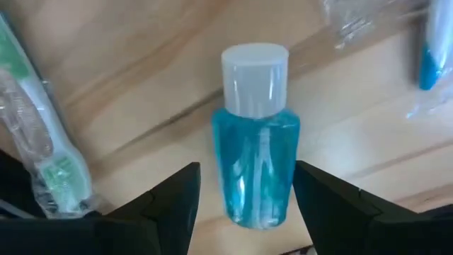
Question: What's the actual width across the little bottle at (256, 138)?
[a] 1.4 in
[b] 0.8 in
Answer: [a] 1.4 in

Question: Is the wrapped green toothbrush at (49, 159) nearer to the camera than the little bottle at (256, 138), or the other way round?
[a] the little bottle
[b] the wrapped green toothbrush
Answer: [a] the little bottle

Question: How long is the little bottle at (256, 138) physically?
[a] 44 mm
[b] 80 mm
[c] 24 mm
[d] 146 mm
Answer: [b] 80 mm

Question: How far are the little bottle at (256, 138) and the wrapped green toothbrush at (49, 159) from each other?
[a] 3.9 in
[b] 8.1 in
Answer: [a] 3.9 in

